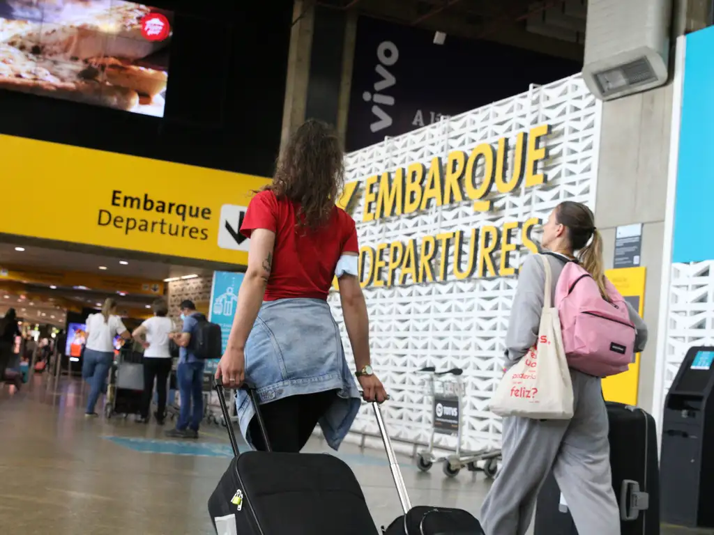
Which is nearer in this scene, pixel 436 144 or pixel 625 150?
pixel 625 150

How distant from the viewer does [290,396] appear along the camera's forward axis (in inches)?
104

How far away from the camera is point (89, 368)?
1180 centimetres

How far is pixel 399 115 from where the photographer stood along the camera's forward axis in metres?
15.6

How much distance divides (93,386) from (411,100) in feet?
24.7

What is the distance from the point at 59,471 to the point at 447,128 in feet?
21.6

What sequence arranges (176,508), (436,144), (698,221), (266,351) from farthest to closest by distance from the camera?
(436,144) → (698,221) → (176,508) → (266,351)

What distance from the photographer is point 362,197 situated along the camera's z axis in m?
12.8

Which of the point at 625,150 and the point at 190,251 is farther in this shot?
the point at 190,251

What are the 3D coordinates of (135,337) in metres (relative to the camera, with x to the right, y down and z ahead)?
(-2.74, 0.87, 10.88)

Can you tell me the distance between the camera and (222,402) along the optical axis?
2.62 m

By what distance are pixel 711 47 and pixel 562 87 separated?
1847mm

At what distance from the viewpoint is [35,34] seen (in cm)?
1409

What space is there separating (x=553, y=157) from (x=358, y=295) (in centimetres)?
652

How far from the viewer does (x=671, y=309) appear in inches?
288

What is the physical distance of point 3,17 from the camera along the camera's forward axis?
45.9ft

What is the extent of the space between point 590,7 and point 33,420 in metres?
7.51

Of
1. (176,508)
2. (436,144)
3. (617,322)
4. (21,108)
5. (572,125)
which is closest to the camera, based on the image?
(617,322)

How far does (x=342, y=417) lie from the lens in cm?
278

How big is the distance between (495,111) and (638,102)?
2255 mm

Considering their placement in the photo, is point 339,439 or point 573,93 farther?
point 573,93

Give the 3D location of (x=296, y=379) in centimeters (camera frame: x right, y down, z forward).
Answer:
(-18, 33, 262)

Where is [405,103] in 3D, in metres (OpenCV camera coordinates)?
(0.86, -2.92, 15.59)
